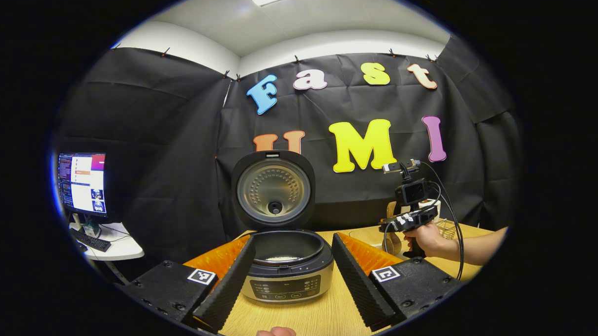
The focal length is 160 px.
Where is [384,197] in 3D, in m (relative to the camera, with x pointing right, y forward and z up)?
(0.420, 0.666, -0.159)

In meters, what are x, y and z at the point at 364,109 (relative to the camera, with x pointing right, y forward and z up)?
(0.344, 0.717, 0.352)

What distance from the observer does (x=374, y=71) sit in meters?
0.70

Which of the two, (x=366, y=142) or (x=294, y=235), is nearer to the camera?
(x=294, y=235)

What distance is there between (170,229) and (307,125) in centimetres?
102.8

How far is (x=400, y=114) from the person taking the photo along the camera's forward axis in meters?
0.65

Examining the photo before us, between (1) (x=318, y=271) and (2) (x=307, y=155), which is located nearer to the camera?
(1) (x=318, y=271)

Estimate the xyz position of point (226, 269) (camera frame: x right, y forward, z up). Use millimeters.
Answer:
(-49, 76, -79)

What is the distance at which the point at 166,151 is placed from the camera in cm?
63.9

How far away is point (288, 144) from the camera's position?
84.0cm

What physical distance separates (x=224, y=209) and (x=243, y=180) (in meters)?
0.64

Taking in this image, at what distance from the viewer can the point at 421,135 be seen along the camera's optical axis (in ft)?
2.00

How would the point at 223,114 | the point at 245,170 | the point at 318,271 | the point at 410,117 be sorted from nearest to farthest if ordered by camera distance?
the point at 318,271 → the point at 245,170 → the point at 410,117 → the point at 223,114

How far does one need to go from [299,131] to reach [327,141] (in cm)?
17.0

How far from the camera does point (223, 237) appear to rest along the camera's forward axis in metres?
0.82

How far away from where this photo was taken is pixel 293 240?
0.38 metres

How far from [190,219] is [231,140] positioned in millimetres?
615

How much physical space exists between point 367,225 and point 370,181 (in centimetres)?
26.6

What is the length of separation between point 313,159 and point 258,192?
455mm

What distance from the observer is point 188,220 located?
0.67 metres

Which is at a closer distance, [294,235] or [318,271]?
[318,271]

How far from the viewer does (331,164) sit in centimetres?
76.0

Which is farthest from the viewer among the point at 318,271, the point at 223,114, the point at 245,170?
the point at 223,114
